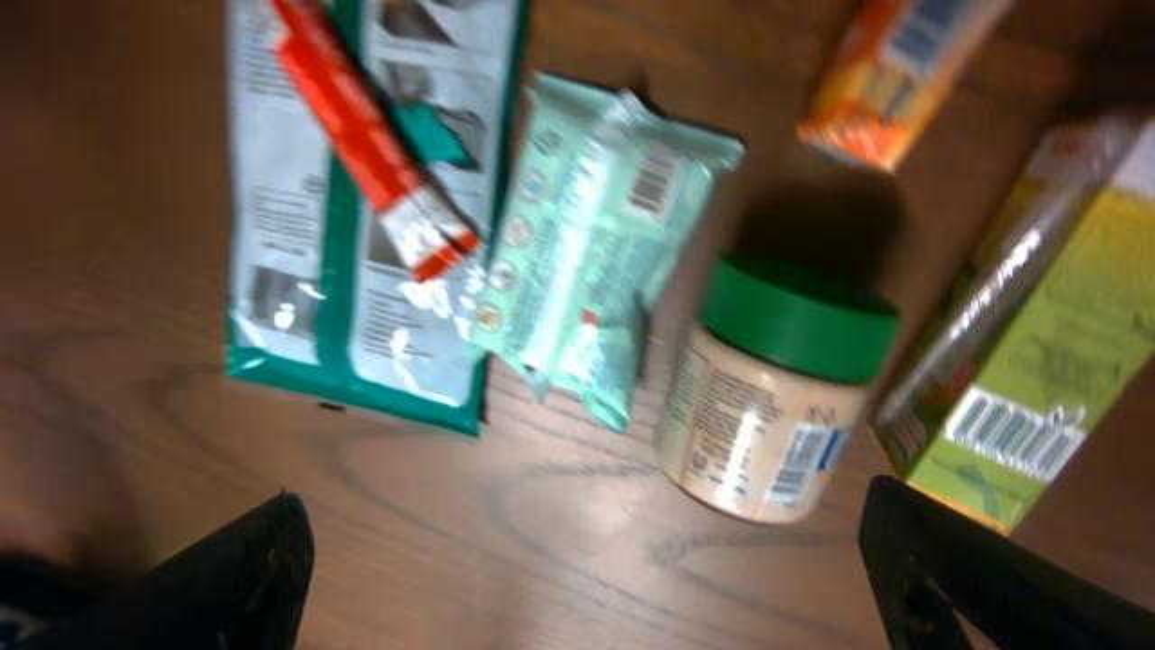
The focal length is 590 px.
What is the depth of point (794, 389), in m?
0.185
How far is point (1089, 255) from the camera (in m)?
0.167
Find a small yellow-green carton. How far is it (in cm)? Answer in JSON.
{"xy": [1036, 349], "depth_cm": 17.6}
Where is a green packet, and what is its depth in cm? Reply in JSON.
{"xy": [607, 197], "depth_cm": 22.2}
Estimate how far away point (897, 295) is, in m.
0.233
